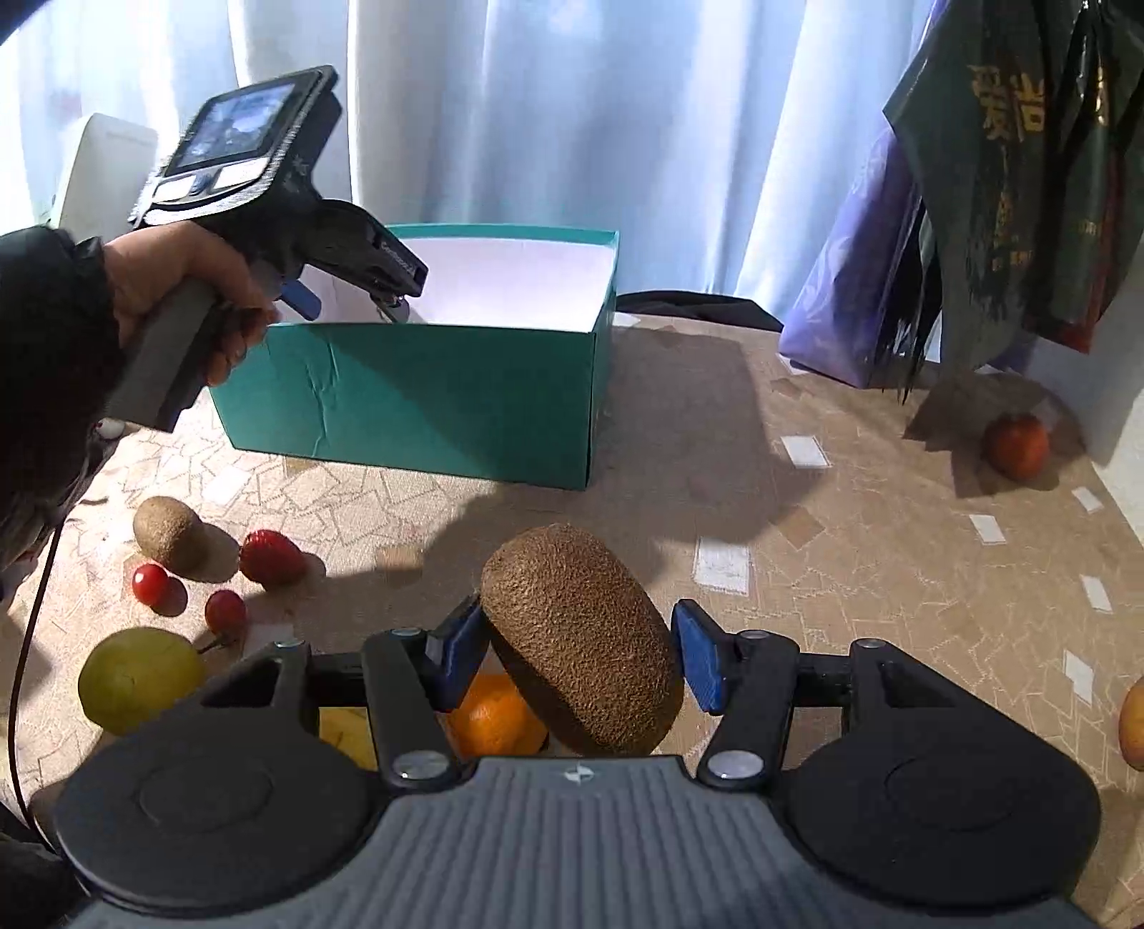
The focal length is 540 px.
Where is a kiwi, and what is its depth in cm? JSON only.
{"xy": [581, 640], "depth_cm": 11.8}
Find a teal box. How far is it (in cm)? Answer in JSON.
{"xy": [490, 381], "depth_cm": 29.4}
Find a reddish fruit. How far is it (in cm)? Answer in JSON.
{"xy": [272, 559], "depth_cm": 26.2}
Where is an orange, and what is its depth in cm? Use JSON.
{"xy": [494, 720], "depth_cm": 19.2}
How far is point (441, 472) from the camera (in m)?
0.347
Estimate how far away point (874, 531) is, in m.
0.323
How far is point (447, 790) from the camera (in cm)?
5.2
